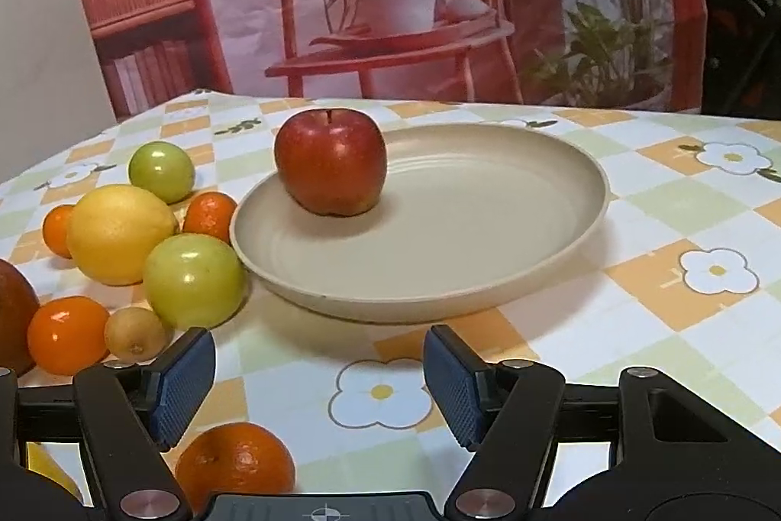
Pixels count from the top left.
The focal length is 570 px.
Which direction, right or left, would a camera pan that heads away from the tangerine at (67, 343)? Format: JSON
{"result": "right"}

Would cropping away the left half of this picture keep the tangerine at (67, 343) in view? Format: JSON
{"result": "no"}

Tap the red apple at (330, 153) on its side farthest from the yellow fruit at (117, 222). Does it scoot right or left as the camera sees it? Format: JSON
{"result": "left"}

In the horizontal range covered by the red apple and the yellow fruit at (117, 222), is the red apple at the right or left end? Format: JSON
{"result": "right"}

